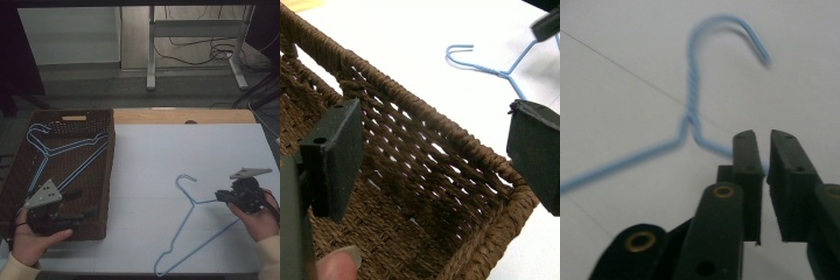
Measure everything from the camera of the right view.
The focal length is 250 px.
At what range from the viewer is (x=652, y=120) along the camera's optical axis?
18.4 centimetres

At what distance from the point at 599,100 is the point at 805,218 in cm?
17.6

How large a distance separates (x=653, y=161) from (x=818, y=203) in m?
0.125

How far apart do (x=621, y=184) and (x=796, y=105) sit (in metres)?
0.125

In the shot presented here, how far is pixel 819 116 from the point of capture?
0.508 feet

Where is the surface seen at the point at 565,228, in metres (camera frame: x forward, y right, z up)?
(0.169, -0.081, -0.054)

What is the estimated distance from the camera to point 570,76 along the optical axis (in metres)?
0.217

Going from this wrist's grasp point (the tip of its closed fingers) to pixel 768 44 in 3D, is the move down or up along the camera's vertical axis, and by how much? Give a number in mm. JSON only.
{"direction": "up", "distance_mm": 78}

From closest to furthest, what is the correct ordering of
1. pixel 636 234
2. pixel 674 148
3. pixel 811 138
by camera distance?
pixel 636 234 < pixel 811 138 < pixel 674 148

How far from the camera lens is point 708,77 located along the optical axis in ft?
0.612

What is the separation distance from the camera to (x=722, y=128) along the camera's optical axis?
0.168 m

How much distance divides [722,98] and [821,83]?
0.227ft

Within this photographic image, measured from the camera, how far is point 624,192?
16.8 centimetres

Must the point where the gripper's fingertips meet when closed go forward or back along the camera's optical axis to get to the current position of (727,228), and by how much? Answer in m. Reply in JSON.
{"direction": "back", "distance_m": 0.056}

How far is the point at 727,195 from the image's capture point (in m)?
0.065

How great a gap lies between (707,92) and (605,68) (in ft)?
0.286

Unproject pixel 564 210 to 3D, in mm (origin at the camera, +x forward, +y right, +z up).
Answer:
(173, -84, -44)

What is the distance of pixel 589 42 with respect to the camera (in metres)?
0.228

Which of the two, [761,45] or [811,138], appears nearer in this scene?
[811,138]

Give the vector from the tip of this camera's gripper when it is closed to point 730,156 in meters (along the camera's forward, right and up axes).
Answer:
(0.050, -0.006, -0.004)

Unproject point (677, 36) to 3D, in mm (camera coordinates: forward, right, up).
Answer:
(209, -17, 83)

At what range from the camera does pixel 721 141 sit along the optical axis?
16.5 cm

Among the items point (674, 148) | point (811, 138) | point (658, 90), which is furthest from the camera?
point (658, 90)

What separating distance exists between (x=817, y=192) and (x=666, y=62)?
0.543 ft

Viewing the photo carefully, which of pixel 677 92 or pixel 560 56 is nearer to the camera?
pixel 677 92

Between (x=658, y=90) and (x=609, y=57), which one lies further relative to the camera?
(x=609, y=57)

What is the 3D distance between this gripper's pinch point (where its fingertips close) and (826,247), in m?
0.057
